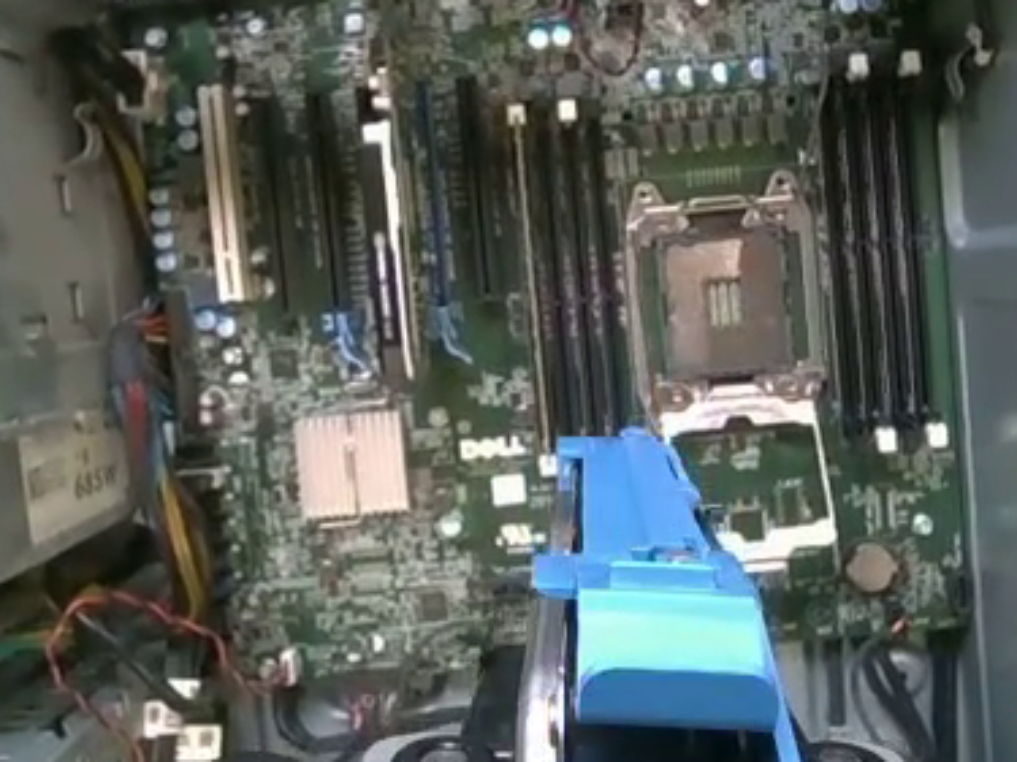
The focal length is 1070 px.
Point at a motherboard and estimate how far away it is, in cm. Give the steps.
Pixel: (595, 185)
Opposite edges: (169, 315), (939, 245)
Apparent size = √((939 - 169)² + (315 - 245)²) = 773 px
Actual size ≈ 31.6 cm
Depth = focal length · actual size / apparent size = 1070 · 31.6 / 773 = 43.7 cm
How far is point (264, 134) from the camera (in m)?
0.43
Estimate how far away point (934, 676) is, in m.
0.46
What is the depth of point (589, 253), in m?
0.43
